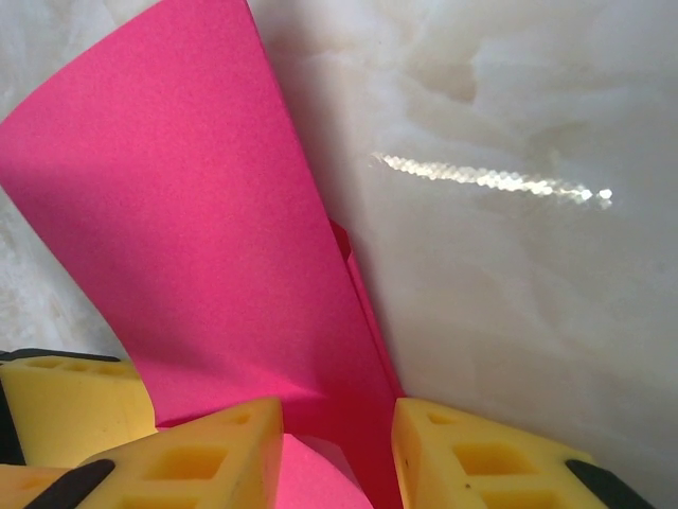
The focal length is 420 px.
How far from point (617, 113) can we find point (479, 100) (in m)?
0.020

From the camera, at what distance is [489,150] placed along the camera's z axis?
7.0cm

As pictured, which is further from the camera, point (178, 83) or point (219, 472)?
point (178, 83)

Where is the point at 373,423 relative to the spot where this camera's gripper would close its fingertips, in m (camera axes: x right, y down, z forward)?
(0.007, 0.002, 0.001)

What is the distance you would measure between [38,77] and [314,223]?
0.160 meters

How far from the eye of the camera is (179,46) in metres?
0.081

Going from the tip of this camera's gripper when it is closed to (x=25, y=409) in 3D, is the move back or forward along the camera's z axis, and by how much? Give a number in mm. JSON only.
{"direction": "forward", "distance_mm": 44}

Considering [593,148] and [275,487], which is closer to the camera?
[593,148]

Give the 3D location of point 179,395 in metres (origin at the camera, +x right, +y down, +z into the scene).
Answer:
(-0.049, 0.041, 0.127)

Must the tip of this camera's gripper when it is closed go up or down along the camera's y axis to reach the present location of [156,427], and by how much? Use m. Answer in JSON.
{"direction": "down", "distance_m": 0.023}

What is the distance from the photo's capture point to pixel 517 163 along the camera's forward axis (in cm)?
6.8

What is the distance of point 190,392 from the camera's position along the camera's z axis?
123mm

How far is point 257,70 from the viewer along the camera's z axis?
78 millimetres

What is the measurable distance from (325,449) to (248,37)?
0.305 ft

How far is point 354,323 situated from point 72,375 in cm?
10.9

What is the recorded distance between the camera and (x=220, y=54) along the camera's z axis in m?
0.079

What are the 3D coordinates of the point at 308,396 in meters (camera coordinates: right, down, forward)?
(-0.007, 0.033, 0.101)

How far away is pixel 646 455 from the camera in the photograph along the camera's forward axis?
0.065 m

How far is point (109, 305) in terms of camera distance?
0.121m

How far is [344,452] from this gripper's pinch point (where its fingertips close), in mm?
14

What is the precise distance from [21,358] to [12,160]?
0.080m

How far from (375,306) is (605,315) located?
1.68 inches

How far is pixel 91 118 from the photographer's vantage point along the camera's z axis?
96 millimetres

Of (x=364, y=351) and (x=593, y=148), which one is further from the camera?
(x=364, y=351)

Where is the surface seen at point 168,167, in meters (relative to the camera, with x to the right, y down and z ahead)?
(-0.038, -0.021, 0.093)
